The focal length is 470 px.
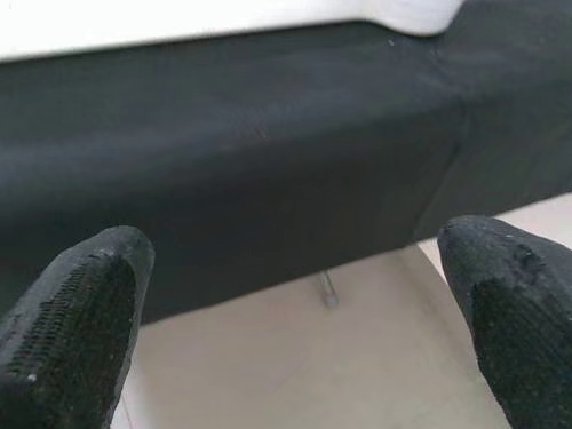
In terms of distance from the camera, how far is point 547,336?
2.64 inches

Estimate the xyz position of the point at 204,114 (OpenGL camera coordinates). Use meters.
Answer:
(-0.034, 0.042, -0.194)

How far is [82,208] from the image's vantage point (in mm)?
179

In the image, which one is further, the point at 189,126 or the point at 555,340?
the point at 189,126

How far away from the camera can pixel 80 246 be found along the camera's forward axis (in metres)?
0.08

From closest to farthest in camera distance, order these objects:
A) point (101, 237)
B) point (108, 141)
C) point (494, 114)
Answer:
point (101, 237), point (108, 141), point (494, 114)

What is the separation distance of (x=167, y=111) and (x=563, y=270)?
0.16m

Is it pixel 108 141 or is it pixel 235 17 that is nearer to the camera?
pixel 108 141

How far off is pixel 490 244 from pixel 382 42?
0.19 m

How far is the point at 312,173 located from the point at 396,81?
0.206 feet

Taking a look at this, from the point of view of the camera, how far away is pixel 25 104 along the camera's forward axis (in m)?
0.18

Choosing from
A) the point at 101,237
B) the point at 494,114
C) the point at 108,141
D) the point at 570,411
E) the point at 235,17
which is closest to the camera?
the point at 570,411

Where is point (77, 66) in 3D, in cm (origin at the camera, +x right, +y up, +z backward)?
(-9.0, 6.4, -19.5)

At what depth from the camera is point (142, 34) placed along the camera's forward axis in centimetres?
20.4

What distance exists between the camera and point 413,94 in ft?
0.75

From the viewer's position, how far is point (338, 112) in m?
0.21

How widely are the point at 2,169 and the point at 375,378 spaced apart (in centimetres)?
86.4

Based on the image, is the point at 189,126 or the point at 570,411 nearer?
the point at 570,411

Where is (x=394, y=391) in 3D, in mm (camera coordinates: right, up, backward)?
(204, -334, -910)

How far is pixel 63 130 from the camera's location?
0.18 metres

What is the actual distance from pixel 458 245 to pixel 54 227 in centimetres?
15.0

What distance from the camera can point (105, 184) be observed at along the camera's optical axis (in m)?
0.18

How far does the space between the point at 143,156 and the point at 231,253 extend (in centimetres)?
7.6
